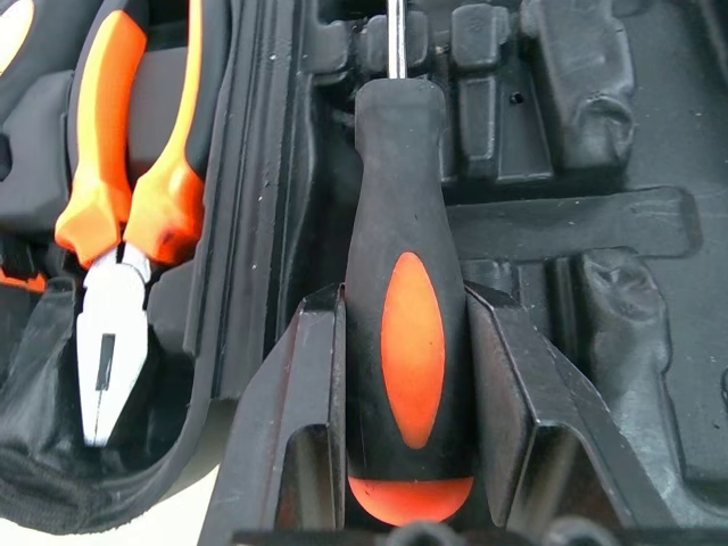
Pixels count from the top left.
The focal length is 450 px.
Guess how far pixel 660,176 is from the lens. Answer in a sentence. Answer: I'd say 115 millimeters.
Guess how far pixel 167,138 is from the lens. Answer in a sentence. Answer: I'd say 136 millimeters.
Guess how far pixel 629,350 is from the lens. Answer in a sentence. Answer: I'd say 93 millimeters.
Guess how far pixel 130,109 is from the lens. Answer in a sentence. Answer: I'd say 143 millimeters.
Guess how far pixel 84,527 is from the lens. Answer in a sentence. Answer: I'd say 96 millimeters.
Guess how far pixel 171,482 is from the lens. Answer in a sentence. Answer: I'd say 101 millimeters.
